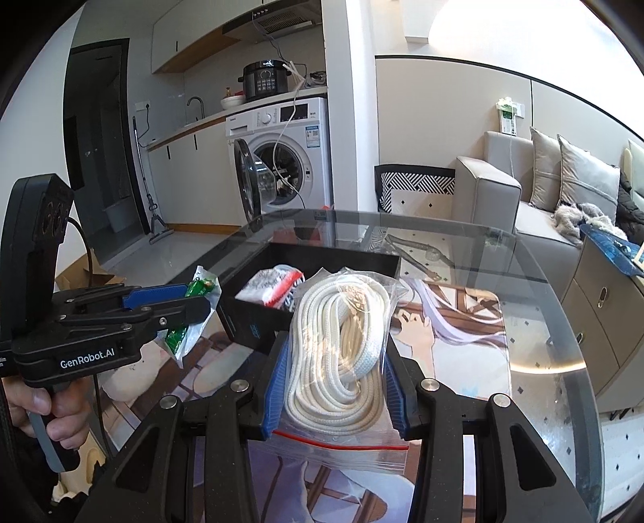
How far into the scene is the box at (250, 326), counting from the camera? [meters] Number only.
0.23
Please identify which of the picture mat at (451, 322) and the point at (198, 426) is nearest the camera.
point at (198, 426)
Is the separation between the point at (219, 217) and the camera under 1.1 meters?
No
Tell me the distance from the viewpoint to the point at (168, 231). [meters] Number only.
1.89
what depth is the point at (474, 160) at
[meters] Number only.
1.12
